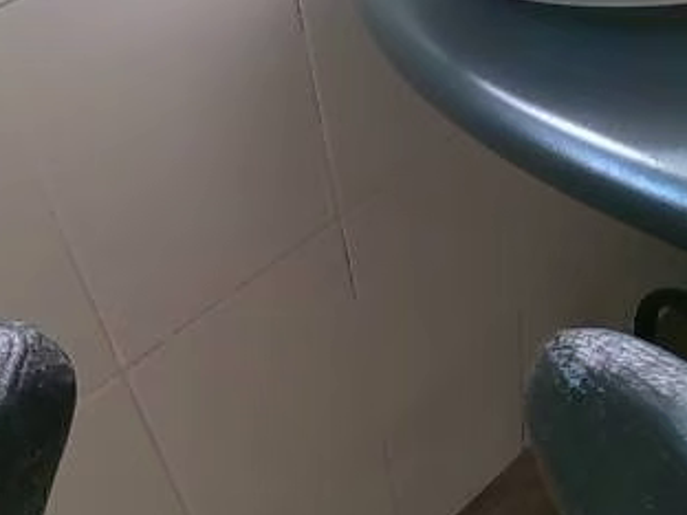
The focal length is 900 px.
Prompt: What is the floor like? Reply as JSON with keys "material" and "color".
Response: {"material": "tile", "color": "beige"}

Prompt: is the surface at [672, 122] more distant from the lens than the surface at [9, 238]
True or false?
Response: False

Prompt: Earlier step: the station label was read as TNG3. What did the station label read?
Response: The station label read TNG3.

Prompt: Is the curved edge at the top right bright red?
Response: No, the curved edge at the top right is a dark blue-grey.

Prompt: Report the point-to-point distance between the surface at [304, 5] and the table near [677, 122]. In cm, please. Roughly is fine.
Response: About 35 cm

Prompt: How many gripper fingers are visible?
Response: Two gripper fingers

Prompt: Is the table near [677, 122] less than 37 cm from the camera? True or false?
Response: True

